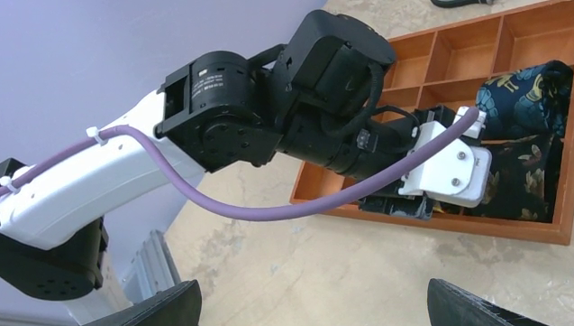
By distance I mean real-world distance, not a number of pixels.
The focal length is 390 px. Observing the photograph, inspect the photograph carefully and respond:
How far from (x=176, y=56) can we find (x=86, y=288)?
485 mm

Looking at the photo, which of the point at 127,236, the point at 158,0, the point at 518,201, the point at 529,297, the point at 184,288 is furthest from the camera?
the point at 127,236

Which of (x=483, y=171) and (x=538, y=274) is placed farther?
(x=538, y=274)

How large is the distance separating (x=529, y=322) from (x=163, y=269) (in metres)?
0.824

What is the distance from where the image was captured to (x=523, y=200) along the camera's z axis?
0.326 meters

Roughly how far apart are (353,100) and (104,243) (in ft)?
1.106

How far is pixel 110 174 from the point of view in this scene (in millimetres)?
320

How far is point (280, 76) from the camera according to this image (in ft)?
0.949

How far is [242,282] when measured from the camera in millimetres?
646

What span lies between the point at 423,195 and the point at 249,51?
23.66 inches

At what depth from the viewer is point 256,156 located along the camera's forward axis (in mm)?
310

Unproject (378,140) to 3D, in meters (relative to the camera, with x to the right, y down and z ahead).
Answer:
(0.078, -0.019, 0.329)

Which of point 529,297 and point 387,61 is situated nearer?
point 387,61

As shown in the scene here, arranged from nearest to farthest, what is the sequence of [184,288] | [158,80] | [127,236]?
1. [184,288]
2. [158,80]
3. [127,236]

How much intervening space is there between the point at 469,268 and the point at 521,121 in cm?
16.2

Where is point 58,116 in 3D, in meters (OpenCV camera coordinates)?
(-0.404, -0.082, 0.726)

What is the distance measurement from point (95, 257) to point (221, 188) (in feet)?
1.298

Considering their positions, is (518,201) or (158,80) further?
(158,80)

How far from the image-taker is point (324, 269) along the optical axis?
539 mm

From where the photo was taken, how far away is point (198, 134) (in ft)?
0.946

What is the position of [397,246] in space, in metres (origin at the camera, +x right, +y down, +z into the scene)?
(0.138, 0.104, 0.474)

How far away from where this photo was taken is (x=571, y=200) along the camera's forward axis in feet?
1.124

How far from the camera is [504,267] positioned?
378 millimetres
